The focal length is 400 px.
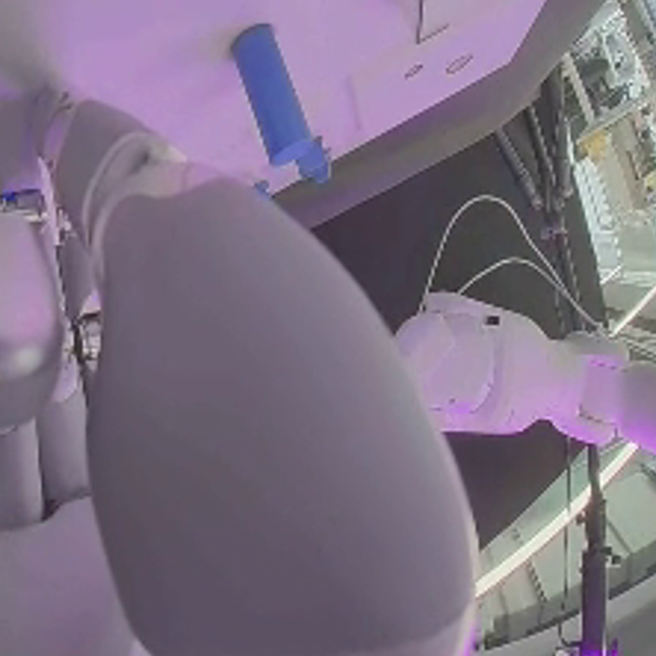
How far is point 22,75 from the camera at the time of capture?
0.090m

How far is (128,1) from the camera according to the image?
91 mm

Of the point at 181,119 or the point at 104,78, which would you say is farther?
the point at 181,119

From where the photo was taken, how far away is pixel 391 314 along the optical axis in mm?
822

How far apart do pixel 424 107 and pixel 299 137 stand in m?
0.268

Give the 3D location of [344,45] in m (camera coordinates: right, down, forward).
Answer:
(0.014, -0.108, 0.180)

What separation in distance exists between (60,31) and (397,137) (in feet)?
1.292

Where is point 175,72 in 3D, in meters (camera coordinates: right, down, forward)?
(-0.056, -0.082, 0.136)

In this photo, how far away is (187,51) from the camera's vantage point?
128 millimetres

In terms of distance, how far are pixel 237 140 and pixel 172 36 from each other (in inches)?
4.27

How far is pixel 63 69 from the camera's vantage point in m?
0.099

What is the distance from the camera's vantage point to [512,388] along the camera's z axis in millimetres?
427

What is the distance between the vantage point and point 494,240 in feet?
2.609

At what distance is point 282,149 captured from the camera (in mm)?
121

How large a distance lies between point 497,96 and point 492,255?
0.368m

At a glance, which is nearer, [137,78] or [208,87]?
[137,78]

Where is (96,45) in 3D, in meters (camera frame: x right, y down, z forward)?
(-0.071, -0.074, 0.099)

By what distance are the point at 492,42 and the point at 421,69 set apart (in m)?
0.075

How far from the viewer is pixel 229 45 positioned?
5.44 inches

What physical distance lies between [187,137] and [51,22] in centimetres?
11.1
